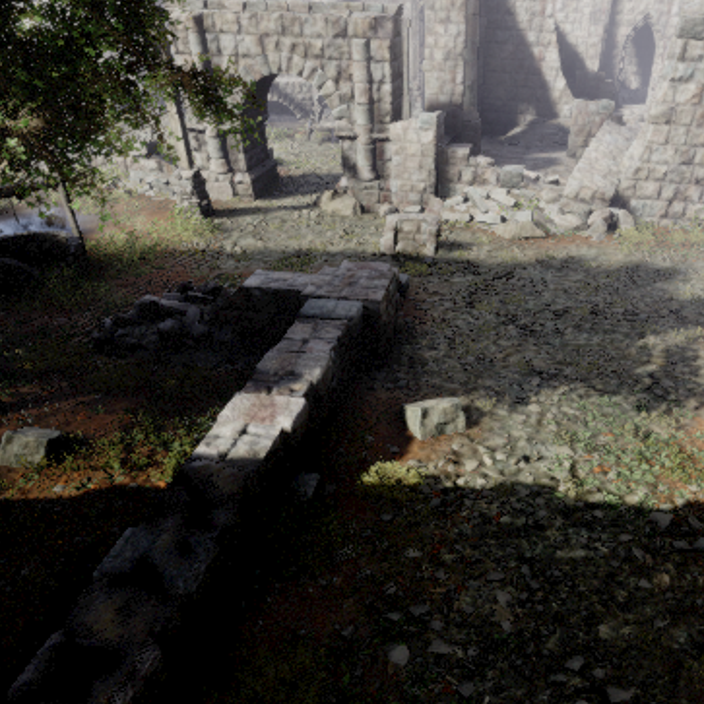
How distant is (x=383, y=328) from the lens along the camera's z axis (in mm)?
10244

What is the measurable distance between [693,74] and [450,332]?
1048cm

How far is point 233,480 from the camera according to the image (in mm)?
6201

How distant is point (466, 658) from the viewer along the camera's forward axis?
16.7 ft

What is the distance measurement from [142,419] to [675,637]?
23.7ft

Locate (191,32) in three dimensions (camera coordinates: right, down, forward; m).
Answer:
(-4.05, -8.29, 19.26)

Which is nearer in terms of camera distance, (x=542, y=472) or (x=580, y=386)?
(x=542, y=472)

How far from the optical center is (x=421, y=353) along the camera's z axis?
35.7ft

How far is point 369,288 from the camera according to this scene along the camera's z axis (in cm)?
1037

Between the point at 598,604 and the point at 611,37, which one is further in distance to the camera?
the point at 611,37

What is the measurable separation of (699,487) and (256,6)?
17102mm

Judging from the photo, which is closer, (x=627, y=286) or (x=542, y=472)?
(x=542, y=472)

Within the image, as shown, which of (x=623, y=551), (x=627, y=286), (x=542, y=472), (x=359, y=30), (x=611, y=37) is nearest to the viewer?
(x=623, y=551)

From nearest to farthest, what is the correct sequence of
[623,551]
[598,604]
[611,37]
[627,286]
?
[598,604] < [623,551] < [627,286] < [611,37]

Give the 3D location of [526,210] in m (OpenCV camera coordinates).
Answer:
(5.11, -3.94, 18.15)

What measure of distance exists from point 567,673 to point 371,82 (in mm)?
17180

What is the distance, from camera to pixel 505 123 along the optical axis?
27393 mm

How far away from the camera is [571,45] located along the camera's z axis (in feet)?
112

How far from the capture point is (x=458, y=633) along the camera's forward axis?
5343mm

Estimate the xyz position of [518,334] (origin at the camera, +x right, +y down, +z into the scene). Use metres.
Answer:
(3.11, -0.28, 11.29)

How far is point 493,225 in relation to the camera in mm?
17761

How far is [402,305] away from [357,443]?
507cm

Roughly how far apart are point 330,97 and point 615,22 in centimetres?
2183
